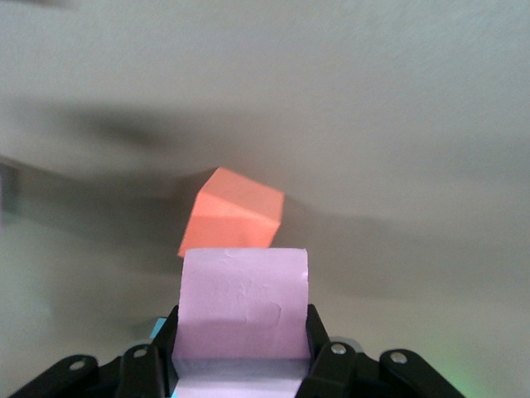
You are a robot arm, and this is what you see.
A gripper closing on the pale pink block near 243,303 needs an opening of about 55 mm.
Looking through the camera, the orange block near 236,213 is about 225 mm away.
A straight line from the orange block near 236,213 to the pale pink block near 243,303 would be 95 mm long.
